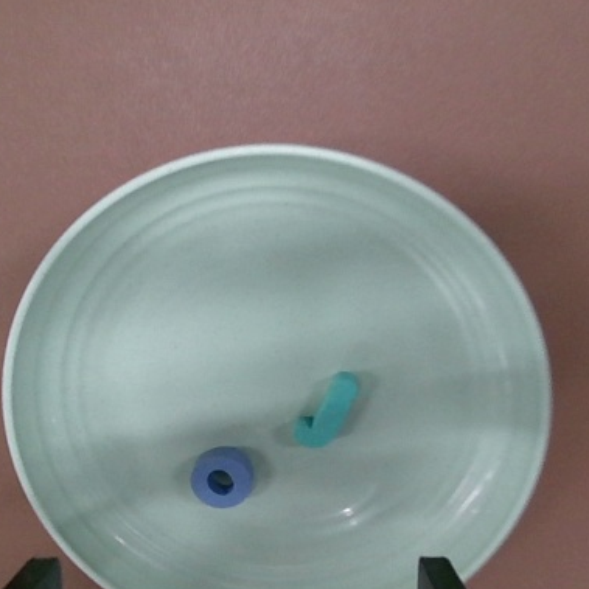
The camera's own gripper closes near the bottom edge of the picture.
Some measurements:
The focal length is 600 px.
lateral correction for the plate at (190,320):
Left
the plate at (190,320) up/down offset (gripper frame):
Up by 6.5 cm
